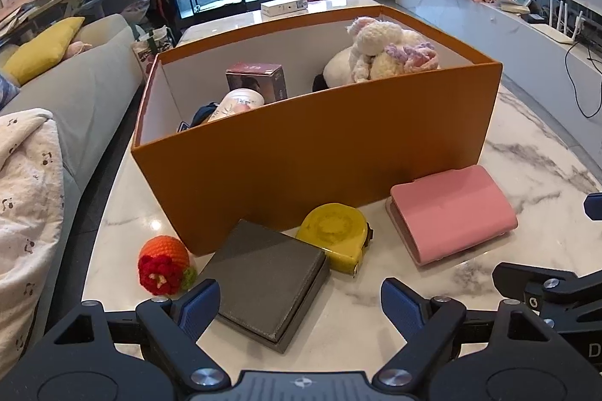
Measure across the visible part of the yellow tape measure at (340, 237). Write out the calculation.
Actual size ~ 5.0 cm
Opposite edges: (303, 220), (364, 248)
Apparent size = sqrt((364 - 303)**2 + (248 - 220)**2) = 67 px
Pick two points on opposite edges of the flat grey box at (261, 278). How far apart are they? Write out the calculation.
Actual size ~ 7.1 cm
Opposite edges: (233, 328), (287, 235)
Apparent size = sqrt((287 - 233)**2 + (328 - 235)**2) = 108 px
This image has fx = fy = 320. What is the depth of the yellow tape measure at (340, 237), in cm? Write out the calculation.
Depth = focal length * actual size / apparent size = 320 * 5.0 / 67 = 23.9 cm
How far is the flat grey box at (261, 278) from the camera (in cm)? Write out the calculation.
Depth = focal length * actual size / apparent size = 320 * 7.1 / 108 = 21.0 cm
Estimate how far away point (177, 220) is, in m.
0.219
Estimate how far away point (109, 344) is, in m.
0.064
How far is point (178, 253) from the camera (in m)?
0.222
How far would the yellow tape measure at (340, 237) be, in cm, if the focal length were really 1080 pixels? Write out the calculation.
Depth = focal length * actual size / apparent size = 1080 * 5.0 / 67 = 80.6 cm
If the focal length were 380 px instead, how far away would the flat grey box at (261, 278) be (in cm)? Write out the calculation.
Depth = focal length * actual size / apparent size = 380 * 7.1 / 108 = 25.0 cm
